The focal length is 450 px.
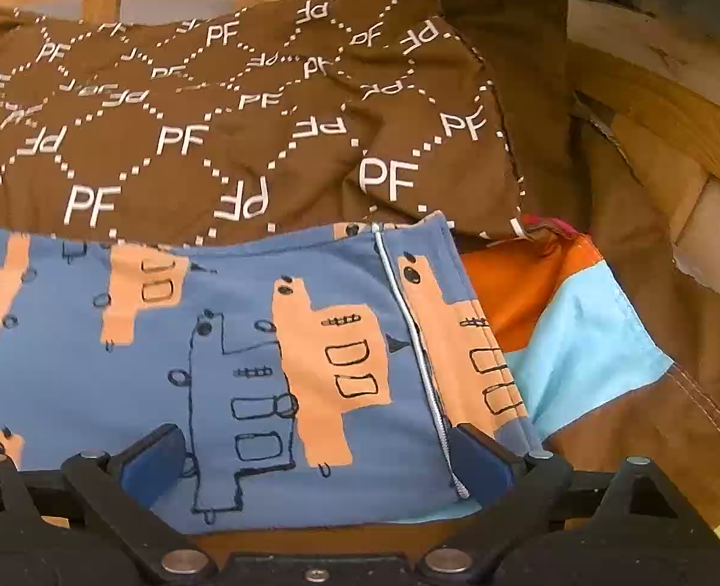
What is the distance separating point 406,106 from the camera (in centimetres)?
26.8

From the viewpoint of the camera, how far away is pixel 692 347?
0.15 meters

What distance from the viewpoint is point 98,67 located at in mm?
368

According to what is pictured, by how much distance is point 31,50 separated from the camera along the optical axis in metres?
0.34

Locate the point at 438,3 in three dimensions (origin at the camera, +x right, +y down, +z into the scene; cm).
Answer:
(7.5, -25.8, 33.7)

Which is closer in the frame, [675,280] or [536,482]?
[536,482]

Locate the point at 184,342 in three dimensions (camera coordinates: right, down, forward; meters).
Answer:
(-0.075, 0.021, 0.182)

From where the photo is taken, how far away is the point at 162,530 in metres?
0.06

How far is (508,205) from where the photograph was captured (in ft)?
0.73

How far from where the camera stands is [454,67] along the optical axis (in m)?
0.28

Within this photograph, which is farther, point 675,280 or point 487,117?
point 487,117

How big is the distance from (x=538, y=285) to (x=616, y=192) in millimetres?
105

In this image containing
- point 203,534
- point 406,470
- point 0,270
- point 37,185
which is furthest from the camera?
point 37,185

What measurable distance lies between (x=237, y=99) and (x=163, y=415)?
246 millimetres

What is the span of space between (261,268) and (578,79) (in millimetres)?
412

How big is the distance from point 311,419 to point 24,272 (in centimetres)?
17.8

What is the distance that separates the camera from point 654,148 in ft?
1.10
